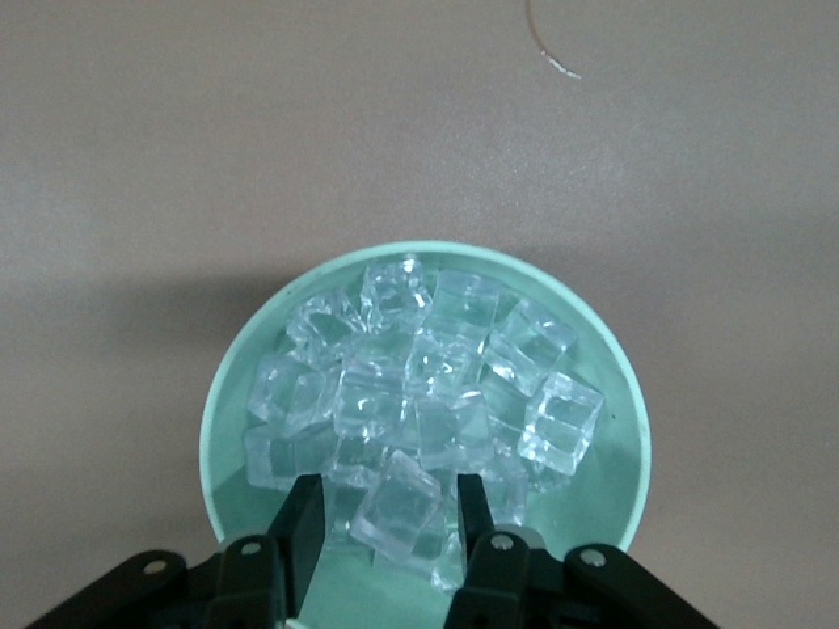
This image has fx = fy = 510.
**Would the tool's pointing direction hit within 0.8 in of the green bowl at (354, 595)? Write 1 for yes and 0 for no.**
0

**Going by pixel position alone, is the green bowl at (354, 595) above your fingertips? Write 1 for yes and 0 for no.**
0.

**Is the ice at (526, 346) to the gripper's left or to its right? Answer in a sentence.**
With respect to the fingers, the ice at (526, 346) is located on the right.

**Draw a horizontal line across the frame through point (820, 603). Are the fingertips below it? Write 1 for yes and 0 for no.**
0.

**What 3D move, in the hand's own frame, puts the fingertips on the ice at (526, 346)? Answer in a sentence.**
Using the gripper's own axes, the move from the fingertips to the ice at (526, 346) is 1.8 in right, 1.9 in up and 0.3 in forward.

